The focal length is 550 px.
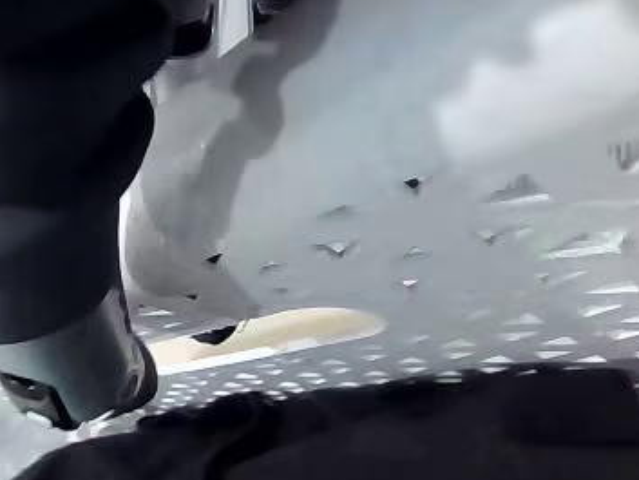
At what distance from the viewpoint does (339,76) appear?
6.3 cm

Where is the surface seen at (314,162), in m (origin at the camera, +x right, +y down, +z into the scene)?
(-0.001, -0.009, 0.068)

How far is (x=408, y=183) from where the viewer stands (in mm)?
69

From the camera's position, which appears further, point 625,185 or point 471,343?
point 471,343

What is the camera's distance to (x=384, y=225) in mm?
77

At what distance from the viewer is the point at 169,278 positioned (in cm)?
9.4

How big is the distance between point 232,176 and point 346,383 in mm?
121

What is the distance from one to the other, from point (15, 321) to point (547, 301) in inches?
3.87

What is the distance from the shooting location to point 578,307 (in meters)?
0.120

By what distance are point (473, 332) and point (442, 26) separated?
91 mm

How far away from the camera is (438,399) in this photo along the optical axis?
176 mm

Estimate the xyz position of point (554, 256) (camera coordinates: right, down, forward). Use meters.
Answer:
(0.036, 0.003, 0.094)

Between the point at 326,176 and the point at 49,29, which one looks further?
the point at 326,176

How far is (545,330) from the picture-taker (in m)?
0.134

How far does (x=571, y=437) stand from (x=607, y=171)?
0.113 metres

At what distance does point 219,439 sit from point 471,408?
8.2 cm

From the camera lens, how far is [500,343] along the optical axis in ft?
0.476

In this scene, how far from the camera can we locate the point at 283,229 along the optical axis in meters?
0.077

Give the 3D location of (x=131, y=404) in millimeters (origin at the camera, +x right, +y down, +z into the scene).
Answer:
(-33, 29, 89)

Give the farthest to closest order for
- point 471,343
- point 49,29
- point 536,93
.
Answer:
point 471,343, point 536,93, point 49,29

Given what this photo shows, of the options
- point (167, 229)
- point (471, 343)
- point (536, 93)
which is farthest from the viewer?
point (471, 343)

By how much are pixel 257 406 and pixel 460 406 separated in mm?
67

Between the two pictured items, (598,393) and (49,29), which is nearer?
(49,29)
